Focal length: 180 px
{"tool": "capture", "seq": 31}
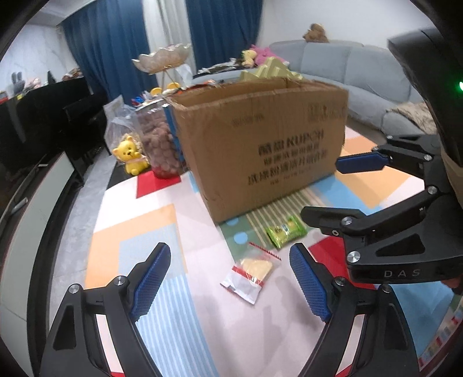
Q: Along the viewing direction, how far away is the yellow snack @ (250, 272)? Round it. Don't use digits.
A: seventeen centimetres
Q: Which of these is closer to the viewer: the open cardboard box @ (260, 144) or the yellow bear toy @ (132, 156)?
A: the open cardboard box
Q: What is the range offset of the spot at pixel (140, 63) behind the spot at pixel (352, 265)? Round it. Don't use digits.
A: thirty centimetres
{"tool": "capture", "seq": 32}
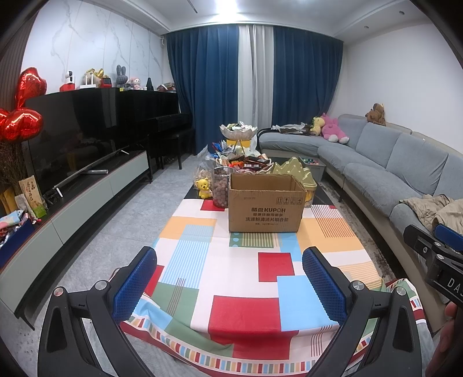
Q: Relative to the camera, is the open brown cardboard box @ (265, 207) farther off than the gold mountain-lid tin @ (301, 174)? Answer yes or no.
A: no
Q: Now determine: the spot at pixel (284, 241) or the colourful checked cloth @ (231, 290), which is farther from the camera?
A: the spot at pixel (284, 241)
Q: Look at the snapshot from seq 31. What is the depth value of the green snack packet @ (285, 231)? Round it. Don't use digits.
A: twenty centimetres
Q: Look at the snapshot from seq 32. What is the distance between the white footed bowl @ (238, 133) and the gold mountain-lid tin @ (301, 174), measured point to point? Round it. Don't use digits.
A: thirty-six centimetres
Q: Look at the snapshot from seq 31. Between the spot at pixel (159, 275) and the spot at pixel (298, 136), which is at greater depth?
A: the spot at pixel (298, 136)
